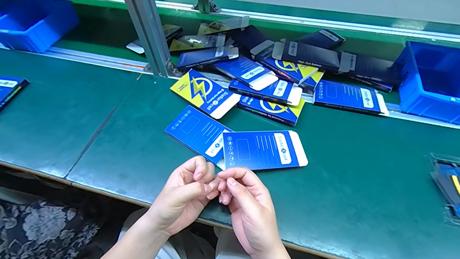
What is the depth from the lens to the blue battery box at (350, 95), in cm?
46.3
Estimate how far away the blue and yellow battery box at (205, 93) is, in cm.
45.8
